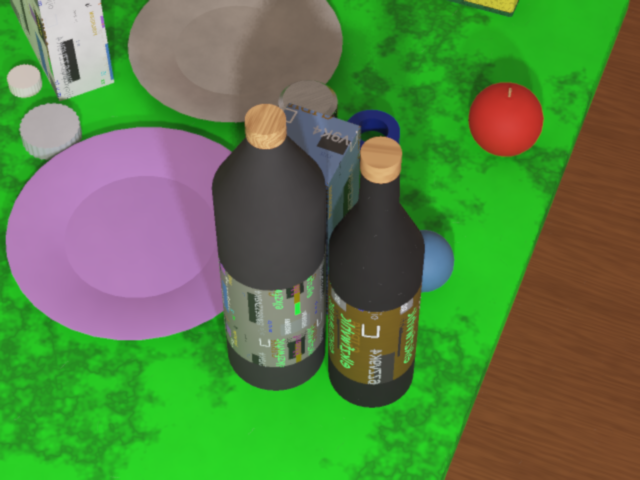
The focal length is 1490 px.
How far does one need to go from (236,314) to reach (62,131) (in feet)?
1.118

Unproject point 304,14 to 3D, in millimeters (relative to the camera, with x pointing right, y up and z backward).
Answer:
(-16, 238, -1569)

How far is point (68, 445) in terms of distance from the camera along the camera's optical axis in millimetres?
1276

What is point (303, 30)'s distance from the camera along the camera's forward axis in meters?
1.559

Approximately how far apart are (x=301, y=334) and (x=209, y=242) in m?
0.192

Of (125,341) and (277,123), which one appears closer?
(277,123)

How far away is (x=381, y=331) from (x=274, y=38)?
1.532 feet

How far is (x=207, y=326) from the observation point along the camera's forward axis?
1.349 metres

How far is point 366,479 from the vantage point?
1.256 meters

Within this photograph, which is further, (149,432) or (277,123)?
(149,432)

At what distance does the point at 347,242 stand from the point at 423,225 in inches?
11.20

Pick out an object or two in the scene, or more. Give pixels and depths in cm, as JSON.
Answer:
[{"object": "cap", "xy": [24, 81], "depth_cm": 151.0}]

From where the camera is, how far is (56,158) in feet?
4.748

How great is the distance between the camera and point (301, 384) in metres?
1.311

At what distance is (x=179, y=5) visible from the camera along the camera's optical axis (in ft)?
5.175

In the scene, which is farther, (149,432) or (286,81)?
(286,81)

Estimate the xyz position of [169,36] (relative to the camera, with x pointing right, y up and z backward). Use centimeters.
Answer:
(-15.7, 21.3, -155.6)

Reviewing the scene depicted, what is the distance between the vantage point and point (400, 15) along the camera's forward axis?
5.193 ft
